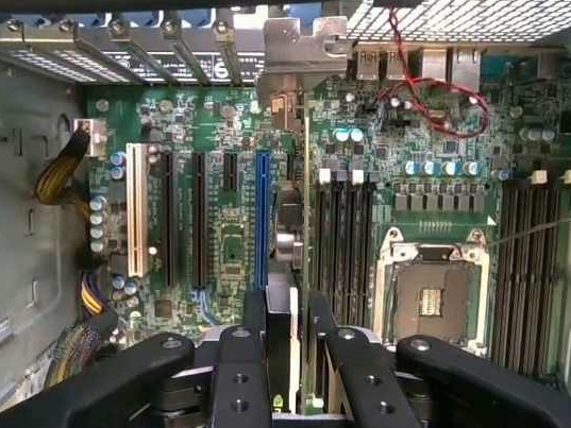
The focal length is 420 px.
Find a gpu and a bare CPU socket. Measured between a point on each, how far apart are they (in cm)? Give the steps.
Gpu: at (281, 320), depth ≈ 12.9 cm
Bare CPU socket: at (431, 289), depth ≈ 28.0 cm
Difference in the image plane ≈ 11.4 cm
Depth difference = 28.0 − 12.9 = 15.1 cm
Distance = √(difference in the image plane² + depth difference²) = √(11.4² + 15.1²) = 18.9 cm
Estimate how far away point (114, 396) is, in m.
0.084
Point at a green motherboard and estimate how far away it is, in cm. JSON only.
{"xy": [222, 147], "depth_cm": 27.5}
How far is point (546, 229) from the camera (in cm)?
27.6
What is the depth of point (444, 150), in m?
0.273
